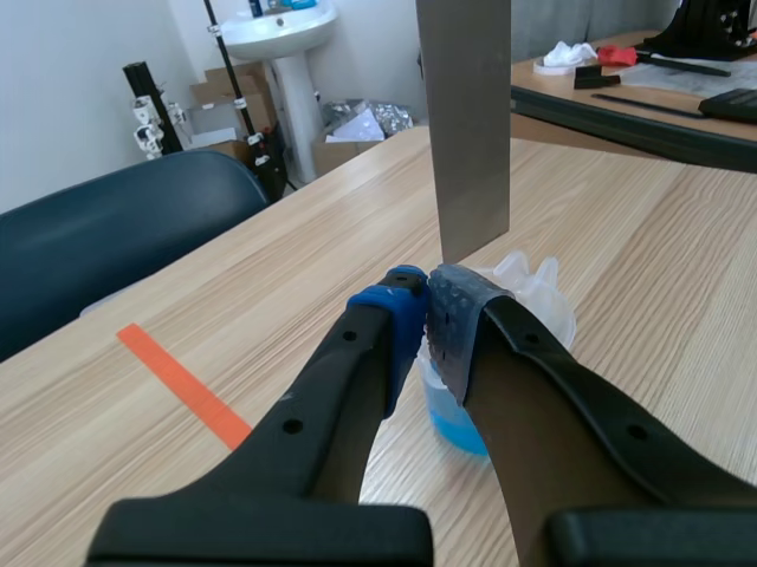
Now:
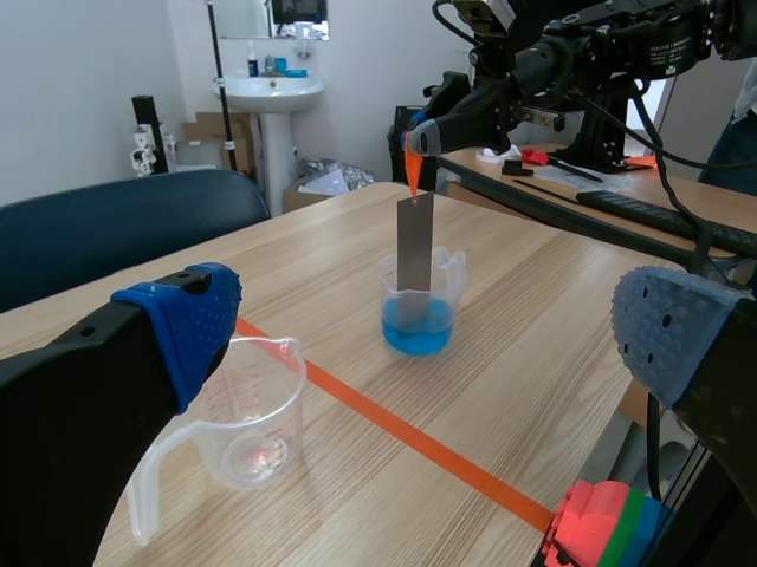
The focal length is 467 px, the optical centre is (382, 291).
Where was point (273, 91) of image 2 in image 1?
[281, 30]
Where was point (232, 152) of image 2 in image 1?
[245, 111]
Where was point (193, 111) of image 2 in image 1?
[201, 70]
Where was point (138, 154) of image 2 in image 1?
[143, 131]
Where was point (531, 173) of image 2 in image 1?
[617, 80]
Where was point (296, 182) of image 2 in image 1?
[323, 132]
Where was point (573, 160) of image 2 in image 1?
[674, 49]
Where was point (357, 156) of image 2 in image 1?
[386, 90]
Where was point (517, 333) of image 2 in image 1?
[663, 383]
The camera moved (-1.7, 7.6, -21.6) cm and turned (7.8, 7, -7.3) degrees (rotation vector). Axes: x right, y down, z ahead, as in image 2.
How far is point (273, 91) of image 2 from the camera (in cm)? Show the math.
Same point in image 1: (281, 30)
Lens distortion: small
Without the rotation = (281, 30) rotated by (-7.8, -7, 7.3) degrees = (258, 88)
Disparity in x = 258 - 273 = -15 px
Pixels from centre = 258 - 382 = -124 px
Depth = (focal length * move right - pixels from centre * move ahead) / disparity = (467 * (-1.7) - (-124) * (-21.6)) / (-15) = (-793.9 - 2678.4) / (-15) = -3472.3 / (-15) = 231.5 cm
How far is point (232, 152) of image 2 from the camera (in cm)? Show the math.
Same point in image 1: (245, 111)
Lens distortion: small
Without the rotation = (245, 111) rotated by (-7.8, -7, 7.3) degrees = (209, 156)
Disparity in x = 209 - 232 = -23 px
Pixels from centre = 209 - 382 = -173 px
Depth = (focal length * move right - pixels from centre * move ahead) / disparity = (467 * (-1.7) - (-173) * (-21.6)) / (-23) = (-793.9 - 3736.8) / (-23) = -4530.7 / (-23) = 197.0 cm
